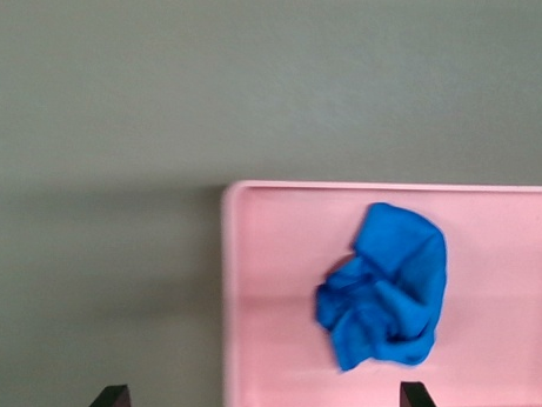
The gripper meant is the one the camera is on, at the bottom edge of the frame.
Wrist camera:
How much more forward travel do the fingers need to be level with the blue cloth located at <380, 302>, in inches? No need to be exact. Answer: 8 inches
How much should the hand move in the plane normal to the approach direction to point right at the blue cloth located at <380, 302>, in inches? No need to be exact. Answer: right 3 inches; down 1 inch
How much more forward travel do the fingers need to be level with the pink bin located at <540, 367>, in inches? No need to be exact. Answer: 10 inches
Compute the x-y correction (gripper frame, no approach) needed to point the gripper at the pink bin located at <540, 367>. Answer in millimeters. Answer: right 250 millimeters; down 109 millimeters
